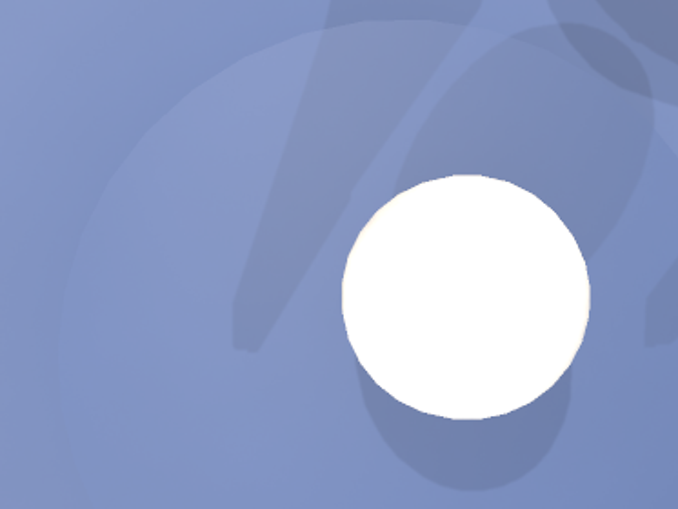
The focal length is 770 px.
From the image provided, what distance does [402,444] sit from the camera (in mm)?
170

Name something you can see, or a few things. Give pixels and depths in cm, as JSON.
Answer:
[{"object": "ball", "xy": [466, 297], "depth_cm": 12.3}, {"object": "plate", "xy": [193, 193], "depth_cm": 16.5}]

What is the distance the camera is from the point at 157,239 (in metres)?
0.166

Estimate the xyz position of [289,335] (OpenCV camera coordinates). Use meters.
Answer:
(-0.011, 0.018, 0.168)

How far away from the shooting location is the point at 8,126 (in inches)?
6.19

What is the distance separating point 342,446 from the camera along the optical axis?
169mm

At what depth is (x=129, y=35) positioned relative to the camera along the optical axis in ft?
0.520

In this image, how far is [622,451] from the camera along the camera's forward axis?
17.1 cm

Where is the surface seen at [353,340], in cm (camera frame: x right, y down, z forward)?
(0.3, 1.6, 13.9)

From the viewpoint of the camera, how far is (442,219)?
128 mm

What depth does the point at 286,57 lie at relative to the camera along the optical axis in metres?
0.164
